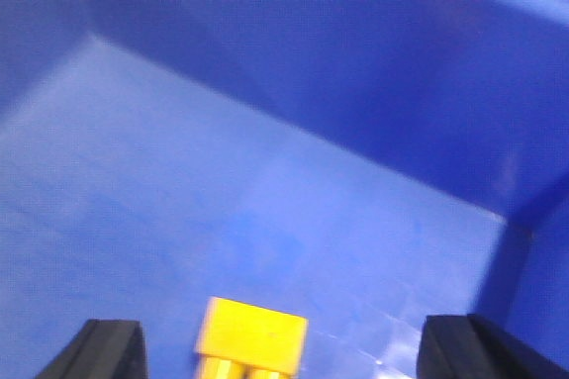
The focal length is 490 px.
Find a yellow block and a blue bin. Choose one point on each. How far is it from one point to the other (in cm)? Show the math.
Yellow block: at (243, 336), depth ≈ 31.5 cm
Blue bin: at (360, 167), depth ≈ 42.3 cm
Difference in the image plane ≈ 15.2 cm
Depth difference = 42.3 - 31.5 = 10.8 cm
Total distance = √(difference in the image plane² + depth difference²) = √(15.2² + 10.8²) = 18.6 cm
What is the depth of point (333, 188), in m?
0.413
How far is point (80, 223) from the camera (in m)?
0.389
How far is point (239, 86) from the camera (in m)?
0.436
